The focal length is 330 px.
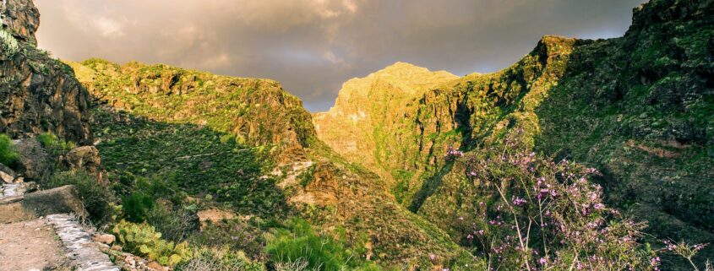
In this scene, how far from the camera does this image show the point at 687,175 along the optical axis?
2579 inches

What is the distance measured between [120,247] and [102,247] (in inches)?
29.6

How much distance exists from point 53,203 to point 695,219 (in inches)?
3585

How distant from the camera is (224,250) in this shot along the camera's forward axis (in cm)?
1091

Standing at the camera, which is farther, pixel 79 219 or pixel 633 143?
pixel 633 143

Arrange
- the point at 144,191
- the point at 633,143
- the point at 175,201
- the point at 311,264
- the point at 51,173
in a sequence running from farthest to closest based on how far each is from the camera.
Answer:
1. the point at 633,143
2. the point at 175,201
3. the point at 144,191
4. the point at 51,173
5. the point at 311,264

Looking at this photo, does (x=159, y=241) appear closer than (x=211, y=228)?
Yes

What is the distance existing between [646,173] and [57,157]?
98337 millimetres

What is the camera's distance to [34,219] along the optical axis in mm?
8539

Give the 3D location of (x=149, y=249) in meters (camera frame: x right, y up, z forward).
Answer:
(-4.95, -2.72, 7.81)

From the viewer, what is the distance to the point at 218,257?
900 centimetres

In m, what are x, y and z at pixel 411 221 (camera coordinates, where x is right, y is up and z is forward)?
(13.09, -20.86, 79.38)

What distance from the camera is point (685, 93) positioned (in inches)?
2987

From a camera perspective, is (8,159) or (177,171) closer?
(8,159)

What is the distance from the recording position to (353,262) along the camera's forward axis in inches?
893

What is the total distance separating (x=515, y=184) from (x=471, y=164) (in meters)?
2.11

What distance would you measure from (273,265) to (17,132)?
23102 mm

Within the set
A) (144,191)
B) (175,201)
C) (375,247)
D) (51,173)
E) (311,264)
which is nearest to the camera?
(311,264)

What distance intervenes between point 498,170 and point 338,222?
197ft

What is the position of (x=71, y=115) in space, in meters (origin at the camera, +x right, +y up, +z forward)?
(-33.38, 2.37, 38.34)

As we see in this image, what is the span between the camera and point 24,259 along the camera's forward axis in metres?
6.20

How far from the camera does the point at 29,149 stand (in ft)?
59.1

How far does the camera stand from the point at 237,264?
8.85 m
